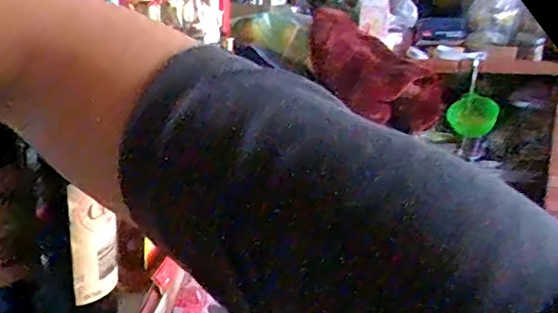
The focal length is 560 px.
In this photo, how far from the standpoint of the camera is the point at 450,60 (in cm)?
179.5

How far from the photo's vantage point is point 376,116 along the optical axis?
1498 mm

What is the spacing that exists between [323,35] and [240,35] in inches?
9.92

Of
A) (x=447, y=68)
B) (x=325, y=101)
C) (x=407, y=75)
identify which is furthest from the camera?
(x=447, y=68)

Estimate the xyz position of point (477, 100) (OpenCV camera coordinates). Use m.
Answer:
(0.642, -0.183, 1.815)

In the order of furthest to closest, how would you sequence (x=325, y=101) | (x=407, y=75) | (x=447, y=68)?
(x=447, y=68) > (x=407, y=75) > (x=325, y=101)

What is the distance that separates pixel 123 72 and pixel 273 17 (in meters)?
1.24

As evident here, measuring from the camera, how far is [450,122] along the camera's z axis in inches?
72.35

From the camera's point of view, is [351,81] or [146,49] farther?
[351,81]

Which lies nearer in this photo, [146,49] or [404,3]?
[146,49]

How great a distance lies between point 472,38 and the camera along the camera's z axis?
1943 mm

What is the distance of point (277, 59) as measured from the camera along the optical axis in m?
1.44

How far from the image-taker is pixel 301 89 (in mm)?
244

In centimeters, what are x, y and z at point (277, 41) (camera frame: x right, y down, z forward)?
(-0.3, -29.9, 146.1)

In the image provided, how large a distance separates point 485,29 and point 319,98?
1.84 metres

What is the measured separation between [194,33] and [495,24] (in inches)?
51.37

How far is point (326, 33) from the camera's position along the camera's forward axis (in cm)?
135.2

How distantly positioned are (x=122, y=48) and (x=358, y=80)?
3.937ft

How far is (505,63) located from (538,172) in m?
0.41

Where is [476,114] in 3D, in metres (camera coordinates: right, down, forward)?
(0.648, -0.139, 1.840)

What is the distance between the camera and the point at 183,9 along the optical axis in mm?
920

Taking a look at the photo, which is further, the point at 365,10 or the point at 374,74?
the point at 365,10

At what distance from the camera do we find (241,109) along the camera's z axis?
0.25 metres
